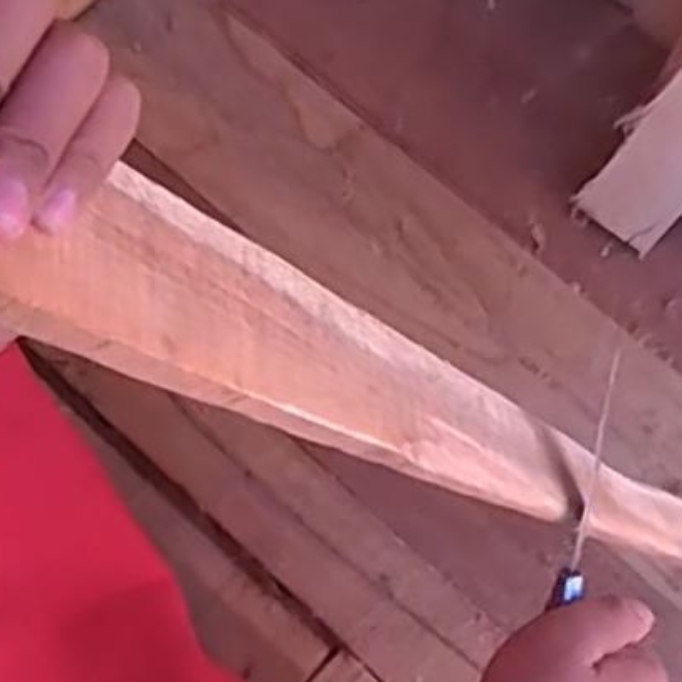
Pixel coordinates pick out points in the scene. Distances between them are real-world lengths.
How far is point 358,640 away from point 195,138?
34.2 centimetres

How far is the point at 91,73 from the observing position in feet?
0.860

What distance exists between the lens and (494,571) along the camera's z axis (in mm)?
613

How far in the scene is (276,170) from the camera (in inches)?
28.02

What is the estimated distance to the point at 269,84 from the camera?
2.388 ft

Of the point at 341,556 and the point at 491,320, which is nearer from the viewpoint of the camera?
the point at 341,556

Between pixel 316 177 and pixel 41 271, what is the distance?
0.469 m

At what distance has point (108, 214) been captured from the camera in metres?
0.287

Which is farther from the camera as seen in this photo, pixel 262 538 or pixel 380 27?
pixel 380 27

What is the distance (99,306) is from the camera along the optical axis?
0.886 ft

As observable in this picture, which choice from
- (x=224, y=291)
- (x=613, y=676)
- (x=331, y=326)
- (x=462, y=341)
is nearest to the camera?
(x=224, y=291)

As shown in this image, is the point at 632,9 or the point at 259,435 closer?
the point at 259,435

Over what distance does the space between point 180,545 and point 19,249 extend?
0.370m

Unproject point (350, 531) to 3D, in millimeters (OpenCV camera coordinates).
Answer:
(5, 113, 620)

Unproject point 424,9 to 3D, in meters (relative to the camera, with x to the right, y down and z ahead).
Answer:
(0.056, -0.229, 0.750)

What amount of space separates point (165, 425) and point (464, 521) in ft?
0.610

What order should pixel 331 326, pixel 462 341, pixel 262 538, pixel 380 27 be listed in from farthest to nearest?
1. pixel 380 27
2. pixel 462 341
3. pixel 262 538
4. pixel 331 326

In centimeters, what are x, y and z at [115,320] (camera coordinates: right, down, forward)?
(-5.9, -0.6, 27.2)

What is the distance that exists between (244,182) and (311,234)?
58 millimetres

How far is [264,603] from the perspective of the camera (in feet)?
1.954

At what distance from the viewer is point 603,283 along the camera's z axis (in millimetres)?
702

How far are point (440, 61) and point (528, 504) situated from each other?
1.348 ft

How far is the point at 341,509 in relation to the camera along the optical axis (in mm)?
624
